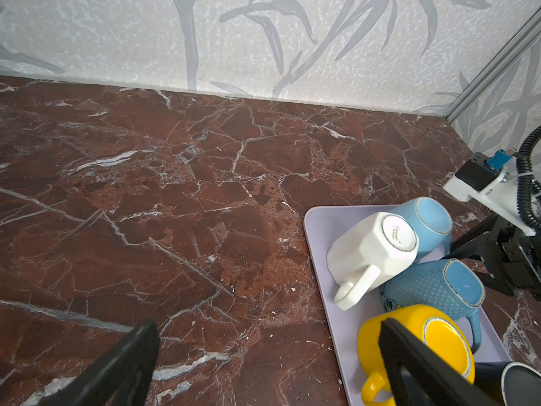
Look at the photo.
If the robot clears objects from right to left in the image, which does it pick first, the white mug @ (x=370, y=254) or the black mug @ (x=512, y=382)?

the black mug

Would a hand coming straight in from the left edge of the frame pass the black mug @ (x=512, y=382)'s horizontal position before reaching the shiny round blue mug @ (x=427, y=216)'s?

no

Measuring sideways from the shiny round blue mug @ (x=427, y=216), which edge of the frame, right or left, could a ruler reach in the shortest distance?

right

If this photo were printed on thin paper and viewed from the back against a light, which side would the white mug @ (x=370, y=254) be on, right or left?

left

